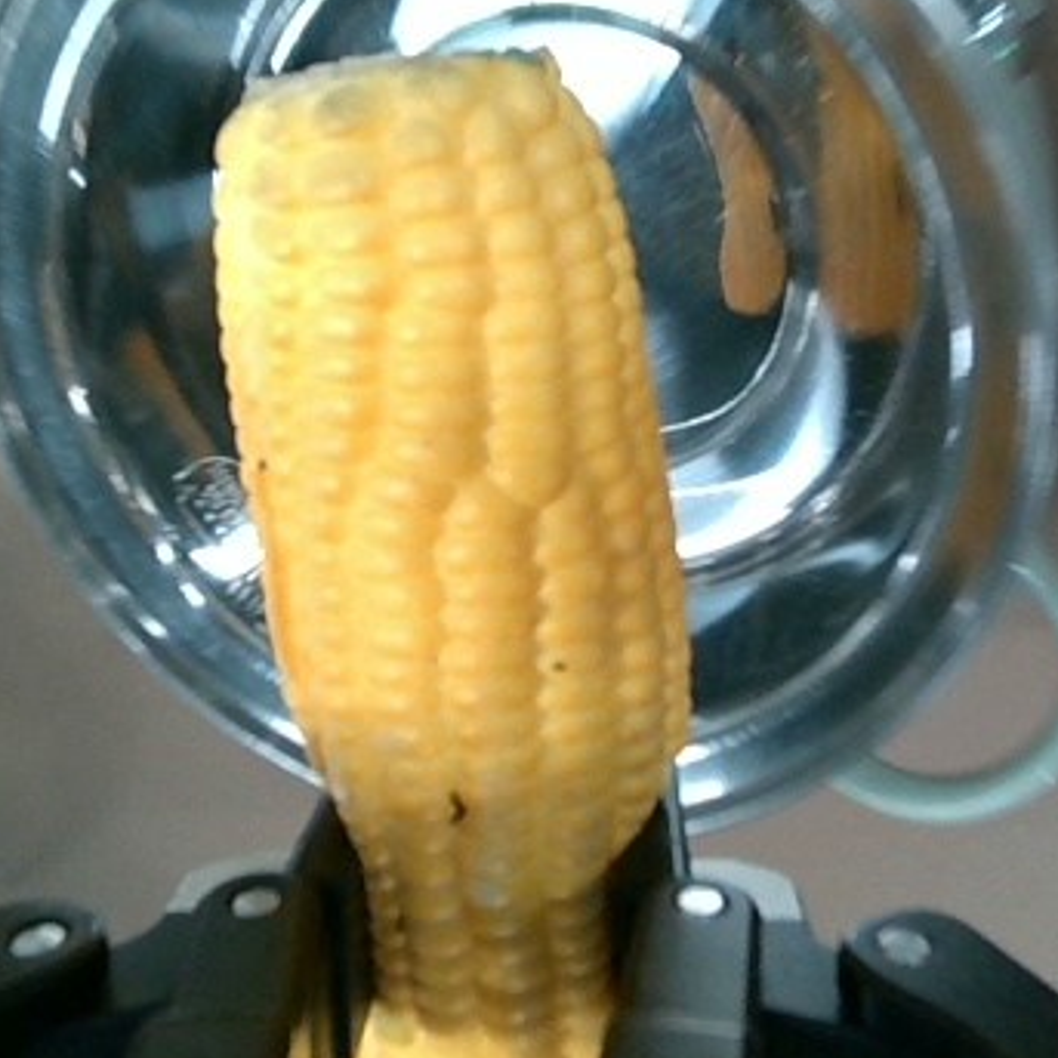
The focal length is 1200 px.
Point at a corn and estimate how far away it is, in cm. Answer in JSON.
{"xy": [424, 254], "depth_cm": 11.5}
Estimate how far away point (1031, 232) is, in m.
0.207
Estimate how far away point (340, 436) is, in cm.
11.8
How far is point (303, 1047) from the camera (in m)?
0.105
